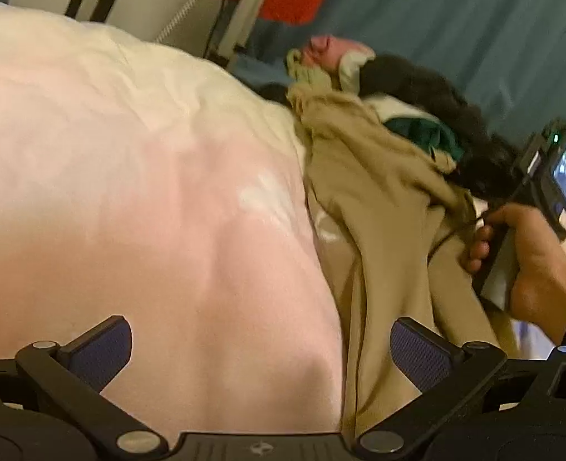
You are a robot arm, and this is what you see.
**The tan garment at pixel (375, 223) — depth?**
Relative to the camera, the tan garment at pixel (375, 223) sits at a depth of 31.9 cm.

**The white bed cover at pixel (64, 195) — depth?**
Relative to the camera, the white bed cover at pixel (64, 195) sits at a depth of 21.7 cm.

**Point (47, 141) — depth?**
Relative to the camera, point (47, 141) sits at a depth of 23.5 cm.

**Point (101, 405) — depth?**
Relative to the camera, point (101, 405) sits at a depth of 6.9 cm.

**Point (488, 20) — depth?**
Relative to the camera, point (488, 20) sits at a depth of 130.8 cm.

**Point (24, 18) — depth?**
Relative to the camera, point (24, 18) sits at a depth of 31.5 cm.

